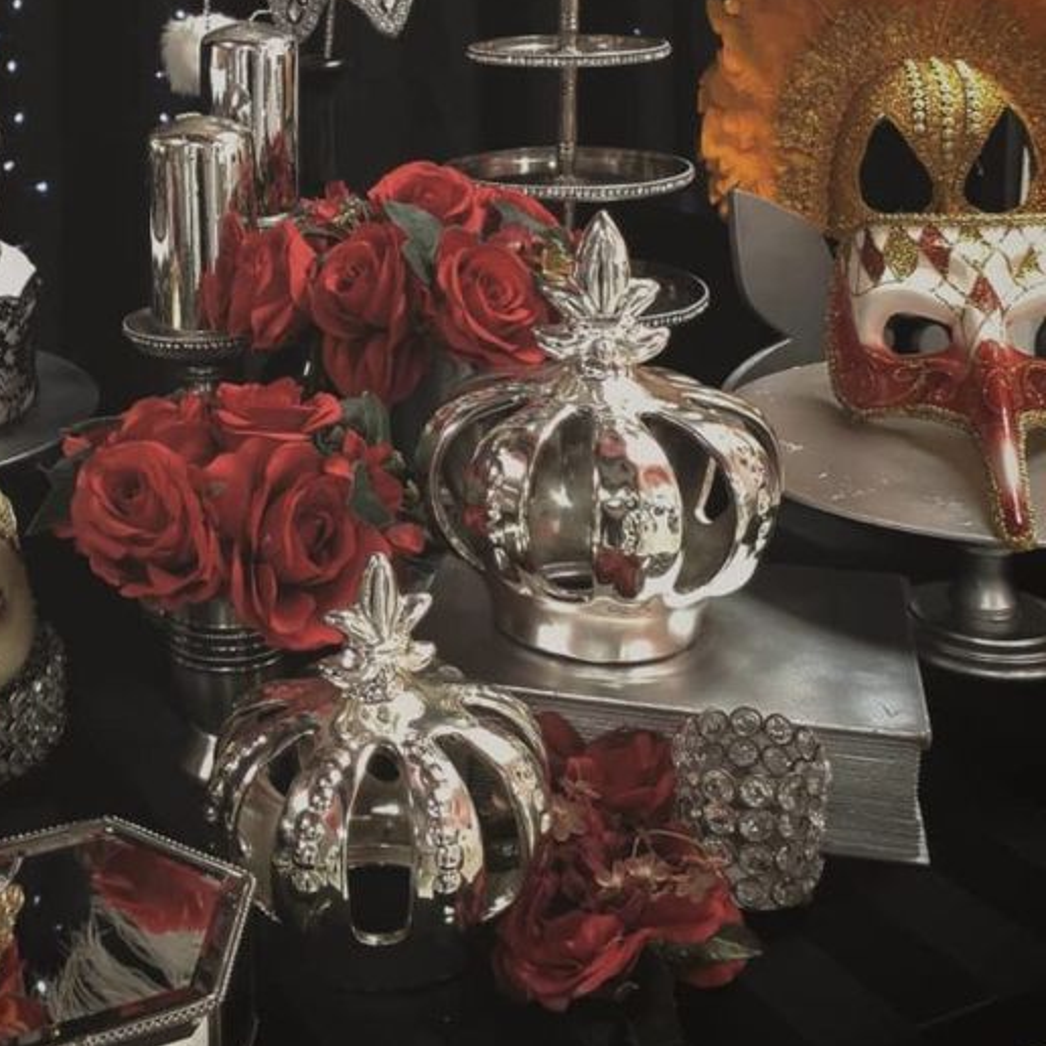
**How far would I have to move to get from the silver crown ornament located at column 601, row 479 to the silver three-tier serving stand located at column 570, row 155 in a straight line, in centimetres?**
~51.2 cm

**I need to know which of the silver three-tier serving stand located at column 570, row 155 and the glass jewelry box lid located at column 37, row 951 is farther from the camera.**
the silver three-tier serving stand

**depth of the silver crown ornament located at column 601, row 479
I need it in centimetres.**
~121.3 cm

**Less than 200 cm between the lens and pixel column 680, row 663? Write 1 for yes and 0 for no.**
1

